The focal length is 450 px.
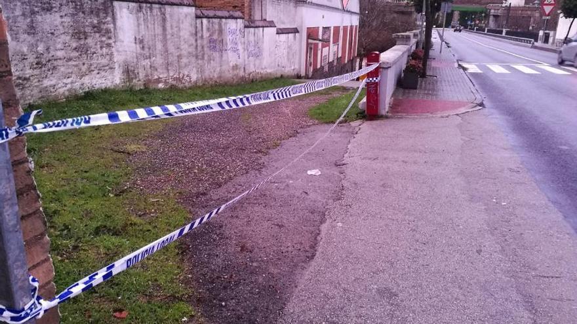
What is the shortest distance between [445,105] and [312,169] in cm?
629

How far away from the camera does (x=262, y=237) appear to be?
15.1 ft

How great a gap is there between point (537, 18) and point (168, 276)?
8929cm

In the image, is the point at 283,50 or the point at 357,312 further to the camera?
the point at 283,50

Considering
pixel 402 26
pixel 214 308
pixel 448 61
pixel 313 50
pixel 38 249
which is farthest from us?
pixel 402 26

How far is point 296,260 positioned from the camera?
13.8 ft

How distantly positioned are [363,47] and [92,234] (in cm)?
3856

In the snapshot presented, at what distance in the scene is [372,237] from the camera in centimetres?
464

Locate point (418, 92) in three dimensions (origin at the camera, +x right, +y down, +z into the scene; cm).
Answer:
(387, -207, 1352)

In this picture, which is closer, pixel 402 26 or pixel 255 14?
pixel 255 14

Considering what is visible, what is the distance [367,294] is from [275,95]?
2245 millimetres

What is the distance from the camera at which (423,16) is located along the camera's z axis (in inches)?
1155

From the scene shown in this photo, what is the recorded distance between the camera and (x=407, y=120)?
9.80 meters

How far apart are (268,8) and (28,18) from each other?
906 cm

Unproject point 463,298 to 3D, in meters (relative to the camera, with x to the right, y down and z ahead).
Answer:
(1.40, 1.09, 3.63)

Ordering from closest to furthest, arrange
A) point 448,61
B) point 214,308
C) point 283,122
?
point 214,308
point 283,122
point 448,61

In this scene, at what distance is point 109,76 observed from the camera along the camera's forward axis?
36.0 ft

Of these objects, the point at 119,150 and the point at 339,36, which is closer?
the point at 119,150

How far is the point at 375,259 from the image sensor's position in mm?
4211

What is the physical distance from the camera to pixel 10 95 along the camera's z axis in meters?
2.19

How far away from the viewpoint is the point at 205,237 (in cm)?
457

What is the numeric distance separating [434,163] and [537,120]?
188 inches

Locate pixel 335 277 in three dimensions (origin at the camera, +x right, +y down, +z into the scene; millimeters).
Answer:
(406, 999, 3936)
